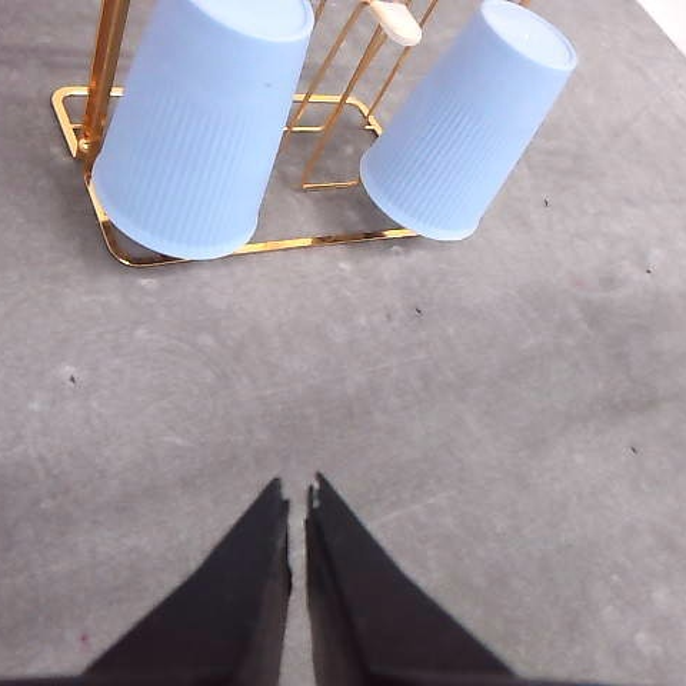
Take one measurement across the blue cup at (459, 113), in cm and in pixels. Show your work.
True size ≈ 6.9 cm
Endpoints: (418, 86), (520, 154)
Size in the image = √((520 − 418)² + (154 − 86)²) = 123 px
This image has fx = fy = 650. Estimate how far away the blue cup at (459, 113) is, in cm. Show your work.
Depth = focal length × true size / size in the image = 650 × 6.9 / 123 = 36.5 cm
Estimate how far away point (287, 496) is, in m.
0.115
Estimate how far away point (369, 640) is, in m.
0.074
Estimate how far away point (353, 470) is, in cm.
33.4
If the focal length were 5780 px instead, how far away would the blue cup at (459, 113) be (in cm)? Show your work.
Depth = focal length × true size / size in the image = 5780 × 6.9 / 123 = 324.2 cm
